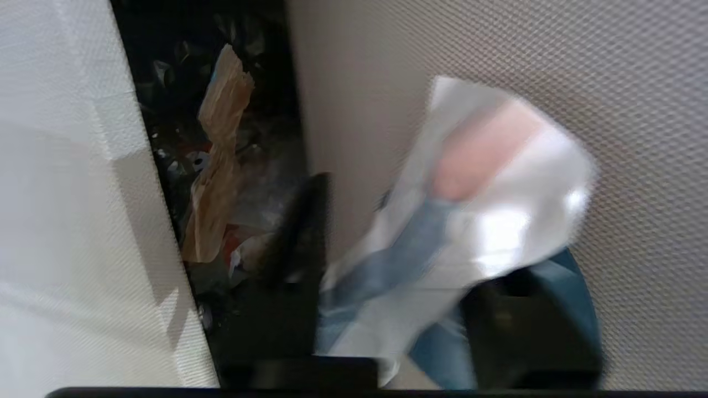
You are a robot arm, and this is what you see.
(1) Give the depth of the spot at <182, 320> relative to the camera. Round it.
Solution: about 13 centimeters
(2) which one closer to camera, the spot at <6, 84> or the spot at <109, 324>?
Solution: the spot at <6, 84>
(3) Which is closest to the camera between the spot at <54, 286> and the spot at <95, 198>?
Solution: the spot at <95, 198>
